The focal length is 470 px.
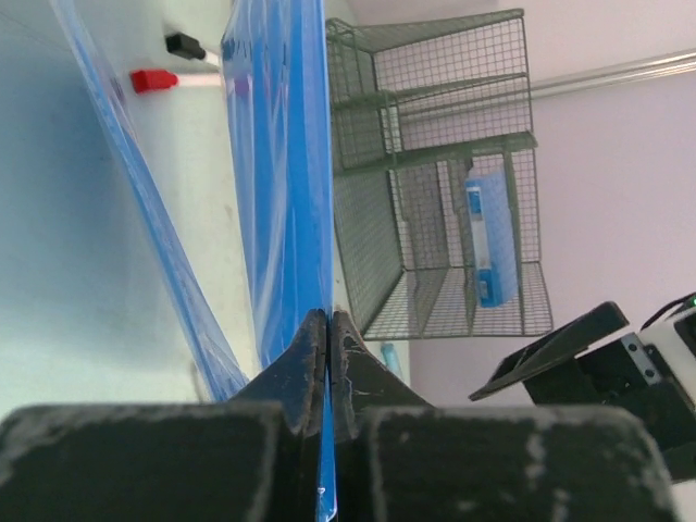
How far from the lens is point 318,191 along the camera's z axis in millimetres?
146

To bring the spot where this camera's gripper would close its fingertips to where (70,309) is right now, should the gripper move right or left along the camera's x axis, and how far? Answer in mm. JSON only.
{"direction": "left", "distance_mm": 139}

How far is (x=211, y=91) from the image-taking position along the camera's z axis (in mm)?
369

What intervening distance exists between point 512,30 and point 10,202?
0.814 m

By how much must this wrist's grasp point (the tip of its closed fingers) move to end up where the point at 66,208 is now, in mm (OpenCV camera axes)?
(-143, -46, 91)

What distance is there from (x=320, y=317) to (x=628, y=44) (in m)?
0.966

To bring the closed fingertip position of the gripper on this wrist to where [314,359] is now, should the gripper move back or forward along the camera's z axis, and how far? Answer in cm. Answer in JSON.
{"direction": "back", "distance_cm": 5.1}

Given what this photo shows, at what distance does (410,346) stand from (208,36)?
28.20 inches

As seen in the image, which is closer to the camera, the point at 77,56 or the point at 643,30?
the point at 77,56

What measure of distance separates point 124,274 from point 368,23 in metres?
0.654

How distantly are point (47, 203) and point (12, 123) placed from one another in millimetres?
40

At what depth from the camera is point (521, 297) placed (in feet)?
1.985

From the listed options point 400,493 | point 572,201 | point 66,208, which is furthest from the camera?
point 572,201

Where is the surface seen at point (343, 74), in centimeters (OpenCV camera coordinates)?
(-0.7, -26.3, 65.8)

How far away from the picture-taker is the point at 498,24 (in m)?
0.778

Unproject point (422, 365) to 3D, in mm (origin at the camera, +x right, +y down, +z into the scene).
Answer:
(148, 210, 936)

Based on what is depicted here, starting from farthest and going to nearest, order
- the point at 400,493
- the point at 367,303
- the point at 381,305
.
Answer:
the point at 381,305, the point at 367,303, the point at 400,493

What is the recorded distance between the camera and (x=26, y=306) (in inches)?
8.50

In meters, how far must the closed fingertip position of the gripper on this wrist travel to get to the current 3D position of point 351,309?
0.482

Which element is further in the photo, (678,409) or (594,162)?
(594,162)

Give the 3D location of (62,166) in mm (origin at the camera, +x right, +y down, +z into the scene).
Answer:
(-150, -49, 240)

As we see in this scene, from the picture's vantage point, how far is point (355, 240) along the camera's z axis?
0.665 metres

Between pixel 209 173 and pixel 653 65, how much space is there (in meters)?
0.907

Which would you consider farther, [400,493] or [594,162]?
[594,162]

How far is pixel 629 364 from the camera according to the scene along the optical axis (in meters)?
0.339

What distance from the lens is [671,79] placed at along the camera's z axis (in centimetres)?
88.5

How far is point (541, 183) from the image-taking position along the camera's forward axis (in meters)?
0.932
